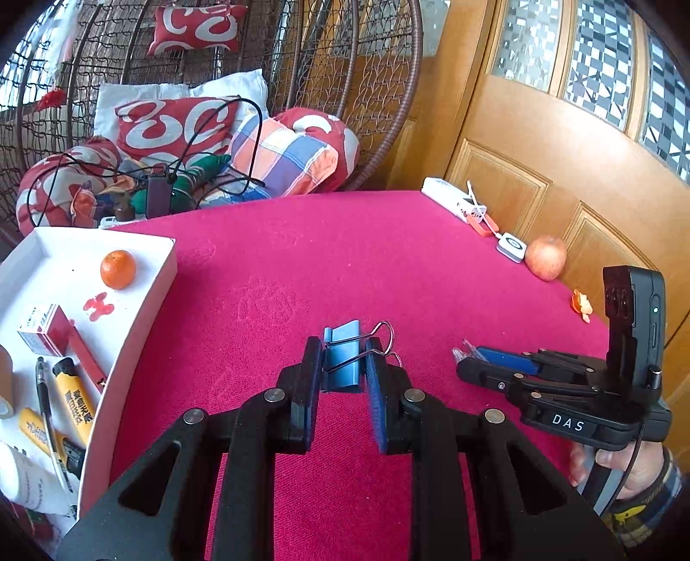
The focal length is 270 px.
Operator: Figure out whether the spot at pixel (234, 353) or the apple near (545, 257) is nearer the camera.
Robot: The spot at pixel (234, 353), by the look of it.
Operator: What's the camera's distance to the spot at pixel (223, 363) in cm? Round it.
Robot: It's about 18 cm away.
Operator: Can you tell how far the spot at pixel (202, 176) is from the camera in cm? Round it.
Robot: Looks like 48 cm.
Operator: How far from the camera would you say the spot at pixel (207, 98) is in cm? Round it.
Robot: Around 56 cm.
Operator: Camera distance of the spot at pixel (436, 270) in cm? Round it.
Robot: Estimated at 34 cm.
Operator: What is the distance between the camera and the spot at pixel (562, 252) in cm? Round it.
Robot: 36 cm, roughly.
Operator: Now find how far the spot at pixel (223, 363) is from the spot at pixel (207, 98). Report lengths in cm. Round it.
Robot: Around 77 cm, point to point.
Operator: what is distance of the spot at pixel (468, 440) to the camera
Report lengths in cm. Round it.
Robot: Maybe 6 cm.
